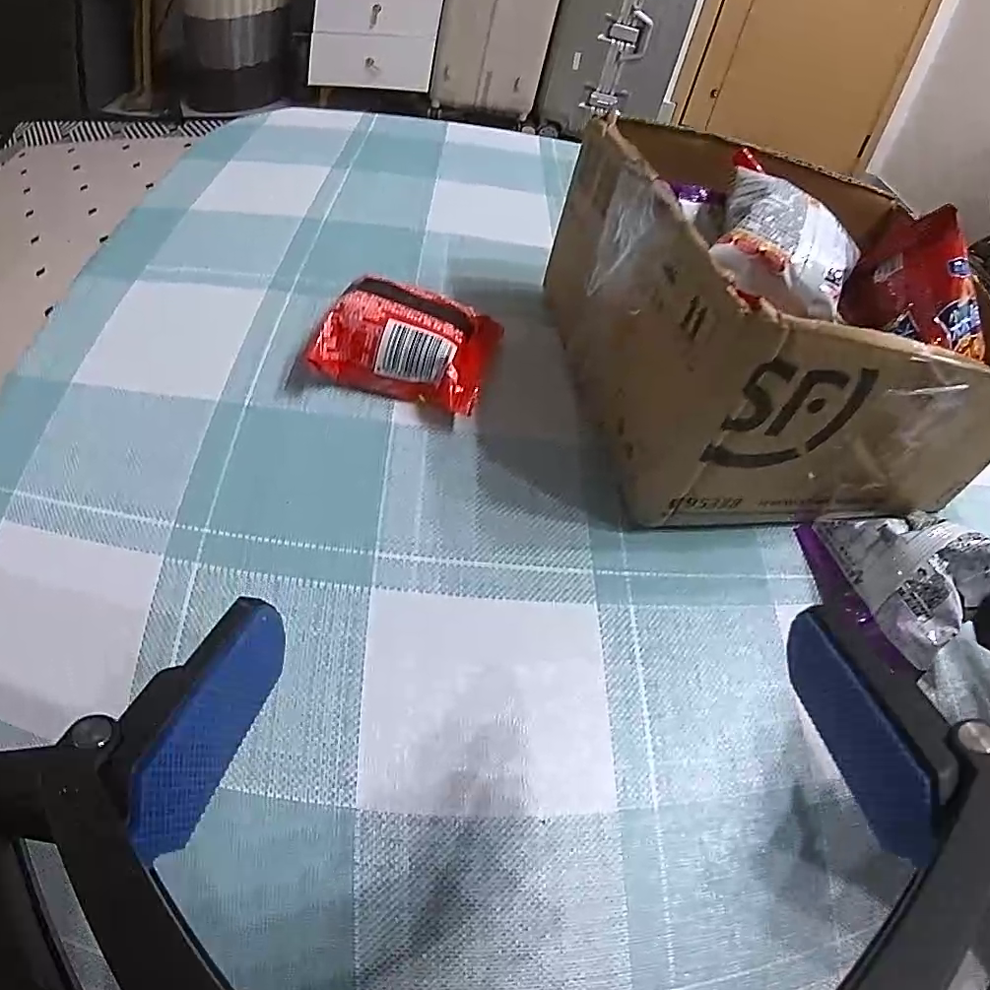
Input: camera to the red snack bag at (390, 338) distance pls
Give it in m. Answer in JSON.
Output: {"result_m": 0.259}
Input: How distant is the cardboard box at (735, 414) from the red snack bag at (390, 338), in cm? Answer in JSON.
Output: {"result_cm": 14.9}
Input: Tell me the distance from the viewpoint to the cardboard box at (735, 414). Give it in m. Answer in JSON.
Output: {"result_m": 0.201}
